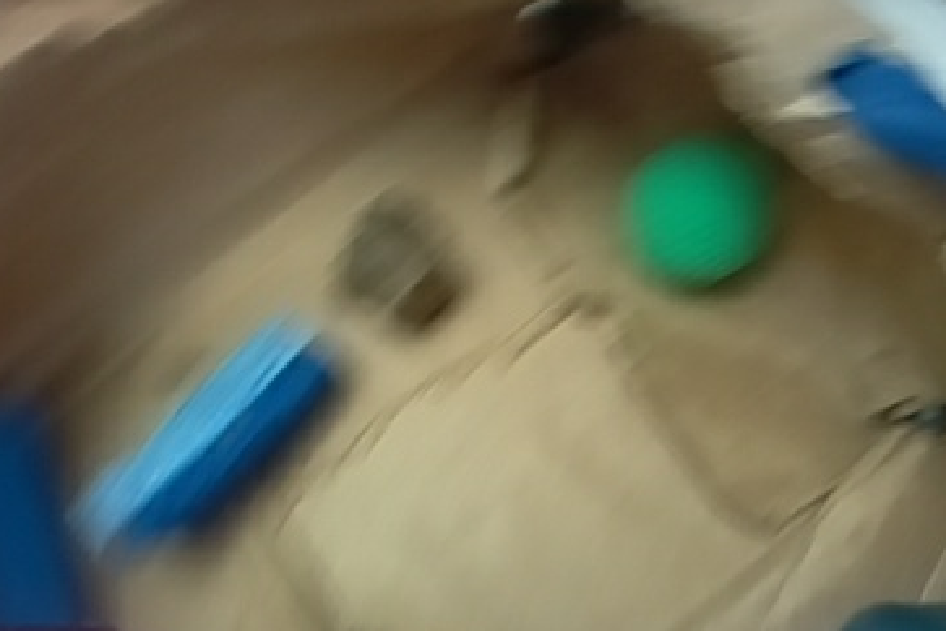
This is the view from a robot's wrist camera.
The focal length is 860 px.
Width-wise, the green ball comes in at forty-one millimetres.
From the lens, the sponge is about two hundred ten millimetres away.
